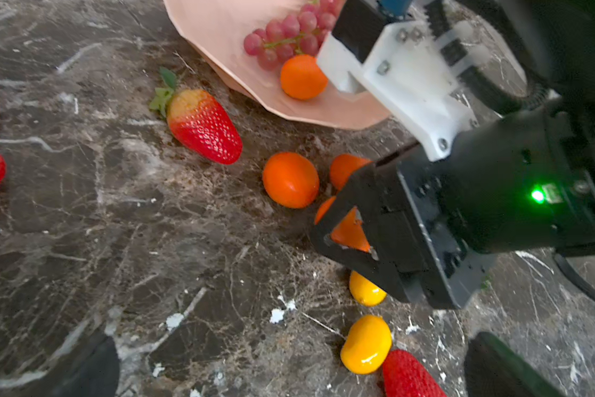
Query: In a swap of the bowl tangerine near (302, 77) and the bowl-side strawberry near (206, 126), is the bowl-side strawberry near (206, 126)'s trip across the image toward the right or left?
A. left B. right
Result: B.
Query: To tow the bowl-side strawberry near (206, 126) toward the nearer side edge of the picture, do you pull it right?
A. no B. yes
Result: A.
